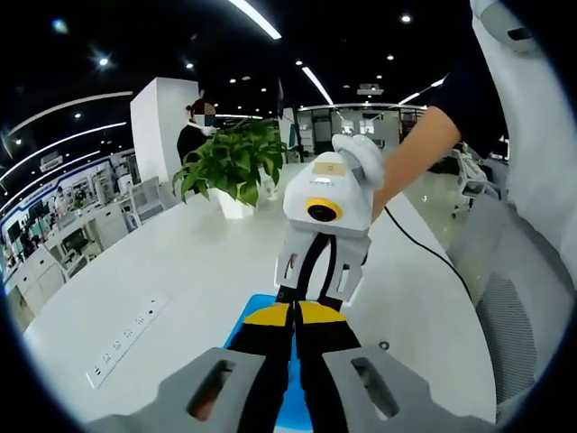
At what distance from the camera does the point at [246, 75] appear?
318.0 cm.
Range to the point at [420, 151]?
20.2 cm.
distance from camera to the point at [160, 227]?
69.1 cm.
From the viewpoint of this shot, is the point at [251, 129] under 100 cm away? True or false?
True.
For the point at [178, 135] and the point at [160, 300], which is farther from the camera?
The point at [178, 135].
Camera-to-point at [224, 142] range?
56.2 cm.
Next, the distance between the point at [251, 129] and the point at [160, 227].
56.6 cm.
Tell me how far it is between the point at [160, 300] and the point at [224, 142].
49.9 cm.
